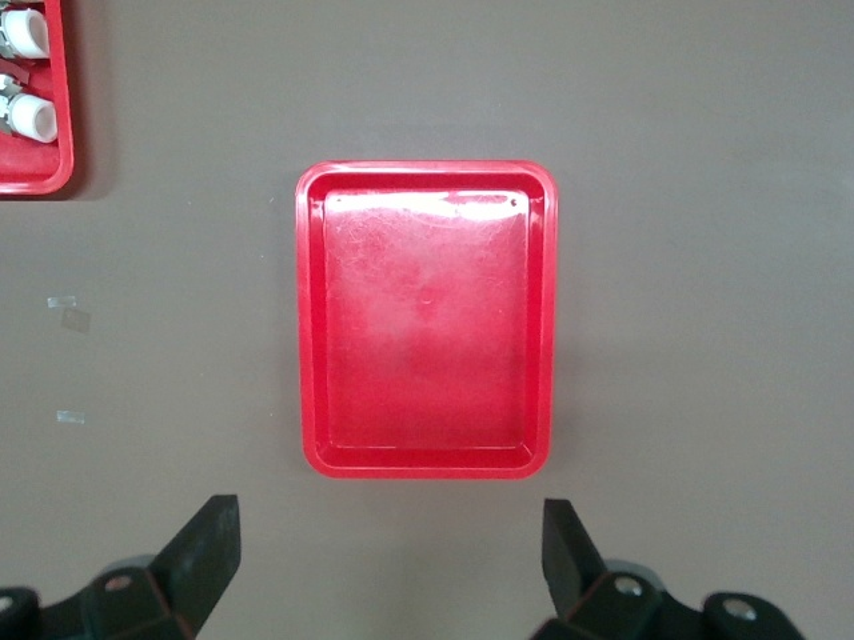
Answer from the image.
[request] What's the hand-relative offset to the red tray at (424, 259) (cm)? Number only. Positive means right and up and forward.
[reply] [0.9, 8.1, 40.2]
